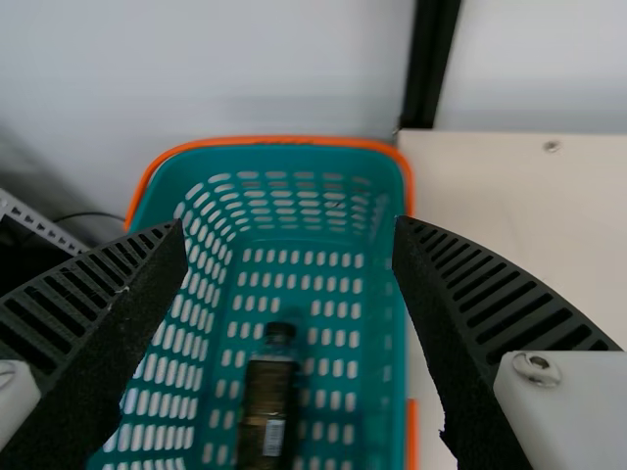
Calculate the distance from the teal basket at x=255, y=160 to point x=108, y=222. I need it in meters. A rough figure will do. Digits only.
0.65
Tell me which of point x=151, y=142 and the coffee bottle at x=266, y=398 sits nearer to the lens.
coffee bottle at x=266, y=398
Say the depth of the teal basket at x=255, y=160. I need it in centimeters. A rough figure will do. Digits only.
44
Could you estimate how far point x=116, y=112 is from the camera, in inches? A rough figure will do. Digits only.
22
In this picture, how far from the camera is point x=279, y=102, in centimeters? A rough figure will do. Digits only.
51
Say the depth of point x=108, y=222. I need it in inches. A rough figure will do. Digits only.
36
